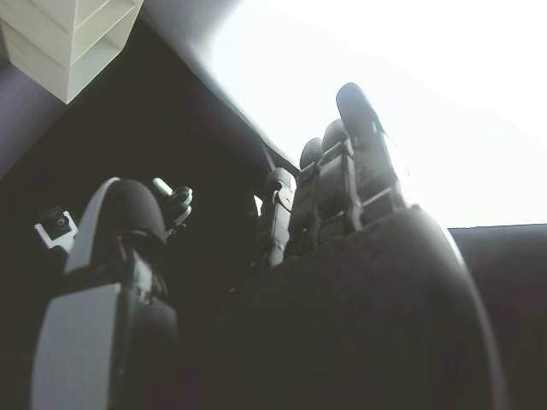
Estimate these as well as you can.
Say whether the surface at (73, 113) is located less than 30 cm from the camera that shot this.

no

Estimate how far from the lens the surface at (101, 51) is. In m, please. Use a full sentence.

The camera is separated from the surface at (101, 51) by 0.396 m.

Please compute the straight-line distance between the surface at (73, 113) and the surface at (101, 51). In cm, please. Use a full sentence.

In the real scene, the surface at (73, 113) and the surface at (101, 51) are separated by 46.9 cm, point to point.

